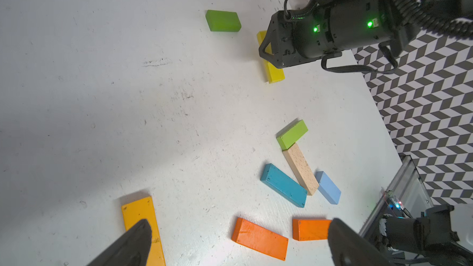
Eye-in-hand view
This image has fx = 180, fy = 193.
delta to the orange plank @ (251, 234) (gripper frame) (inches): right by 1, then down by 6, then forward by 4
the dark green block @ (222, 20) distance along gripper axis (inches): 12
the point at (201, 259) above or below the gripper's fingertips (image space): below
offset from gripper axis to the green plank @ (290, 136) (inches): right by 4, then down by 3
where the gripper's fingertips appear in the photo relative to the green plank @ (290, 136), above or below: below
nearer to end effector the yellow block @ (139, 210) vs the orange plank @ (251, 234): yellow block
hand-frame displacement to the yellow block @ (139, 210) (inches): left by 4, then down by 3, then forward by 3
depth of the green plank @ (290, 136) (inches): 13
